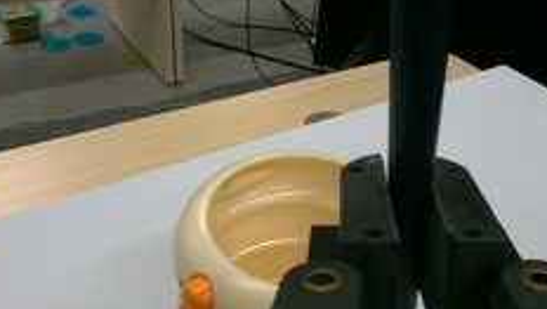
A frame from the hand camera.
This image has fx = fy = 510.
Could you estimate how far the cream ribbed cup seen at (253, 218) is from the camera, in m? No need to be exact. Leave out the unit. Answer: 0.25
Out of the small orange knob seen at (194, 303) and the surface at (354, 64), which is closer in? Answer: small orange knob seen at (194, 303)
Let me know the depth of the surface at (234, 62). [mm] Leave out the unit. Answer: 1932
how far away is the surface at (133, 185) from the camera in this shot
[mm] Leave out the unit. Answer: 370
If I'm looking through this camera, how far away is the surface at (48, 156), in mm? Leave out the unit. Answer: 425
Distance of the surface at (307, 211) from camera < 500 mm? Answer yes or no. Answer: Yes
